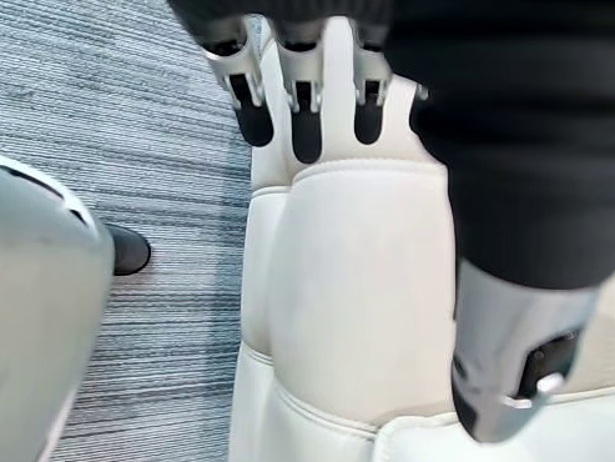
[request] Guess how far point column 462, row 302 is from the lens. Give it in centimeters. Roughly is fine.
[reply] 7
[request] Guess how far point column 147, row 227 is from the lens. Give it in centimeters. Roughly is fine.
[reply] 55
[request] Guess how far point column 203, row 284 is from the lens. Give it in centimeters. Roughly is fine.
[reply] 57
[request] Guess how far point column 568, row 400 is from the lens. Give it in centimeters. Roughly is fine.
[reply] 29
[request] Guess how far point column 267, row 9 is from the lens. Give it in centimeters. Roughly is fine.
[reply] 7
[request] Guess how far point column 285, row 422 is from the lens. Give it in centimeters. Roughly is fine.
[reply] 34
